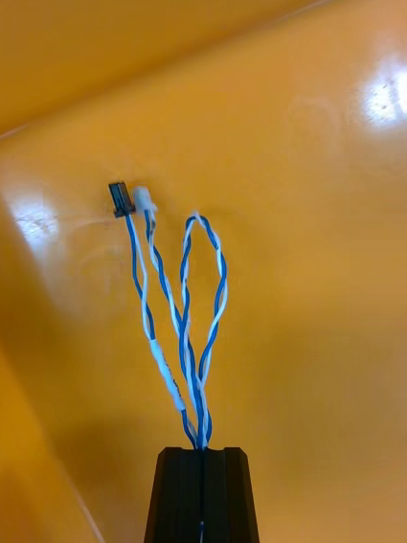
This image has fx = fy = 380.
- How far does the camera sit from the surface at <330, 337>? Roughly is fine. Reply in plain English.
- The surface at <330, 337> lies at roughly 14 centimeters from the camera.
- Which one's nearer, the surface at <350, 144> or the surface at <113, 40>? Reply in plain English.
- Weighing the surface at <350, 144> against the surface at <113, 40> for camera distance, the nearer is the surface at <113, 40>.
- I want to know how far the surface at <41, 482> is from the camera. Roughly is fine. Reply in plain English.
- By my estimate, the surface at <41, 482> is 14 centimeters from the camera.
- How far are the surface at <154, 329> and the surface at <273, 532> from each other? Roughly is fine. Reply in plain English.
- The distance from the surface at <154, 329> to the surface at <273, 532> is 10 centimeters.
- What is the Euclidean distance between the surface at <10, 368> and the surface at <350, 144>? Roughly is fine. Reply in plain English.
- The distance from the surface at <10, 368> to the surface at <350, 144> is 14 centimeters.
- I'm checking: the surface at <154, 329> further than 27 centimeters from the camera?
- nope
